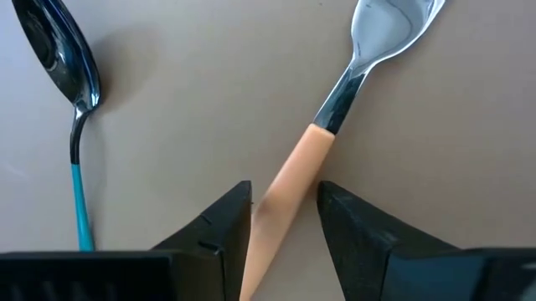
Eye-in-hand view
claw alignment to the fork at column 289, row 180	left: 0.2 cm; up: 0.9 cm
